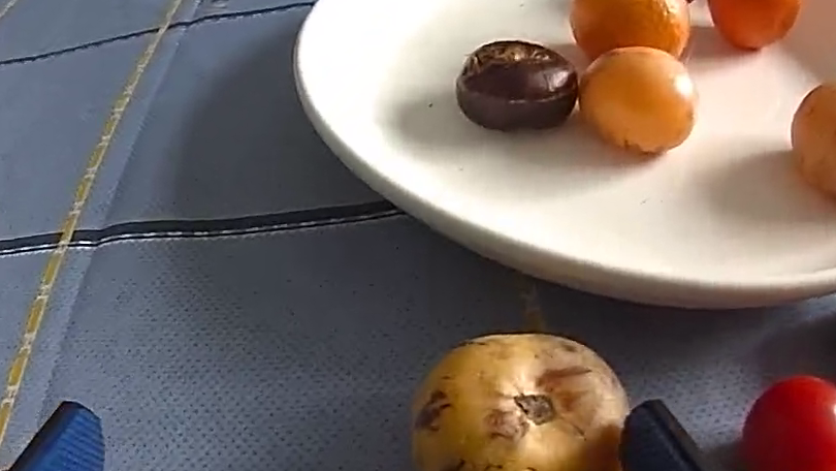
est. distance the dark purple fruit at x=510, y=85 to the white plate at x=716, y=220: 8 cm
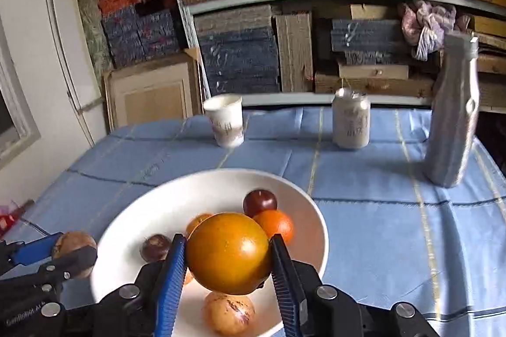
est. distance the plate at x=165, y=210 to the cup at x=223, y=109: 21 cm
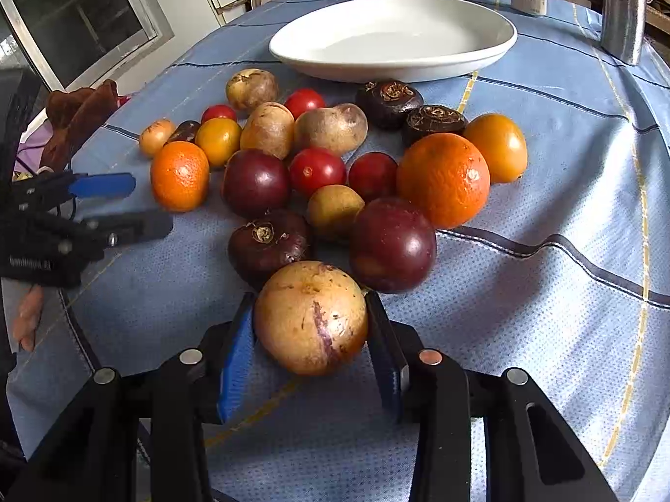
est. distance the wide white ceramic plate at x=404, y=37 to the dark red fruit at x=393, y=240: 28 cm
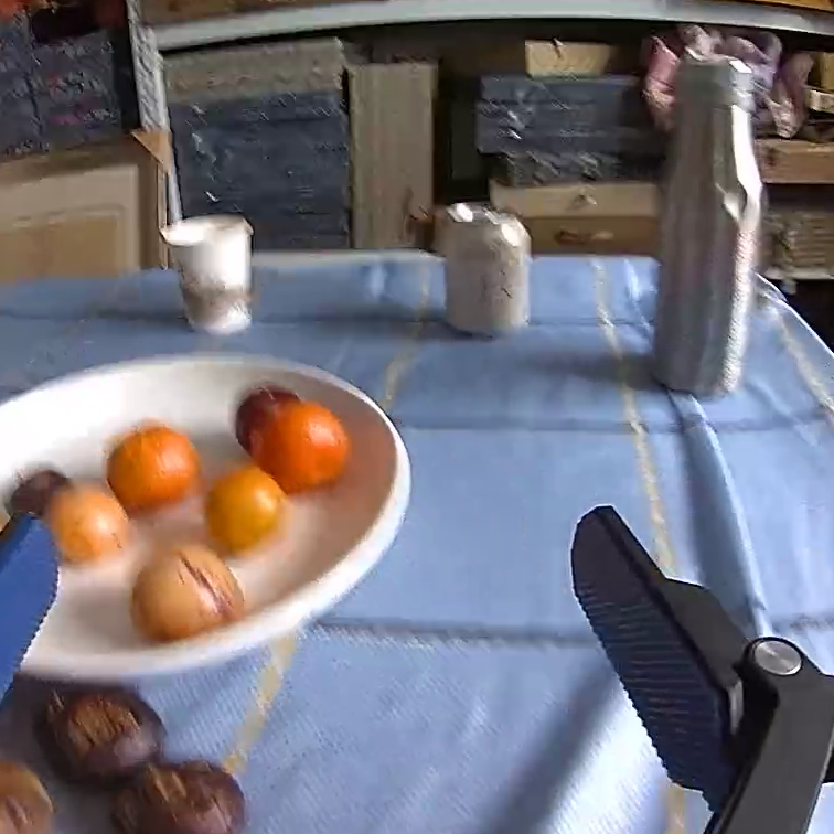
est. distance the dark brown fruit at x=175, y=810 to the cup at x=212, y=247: 44 cm
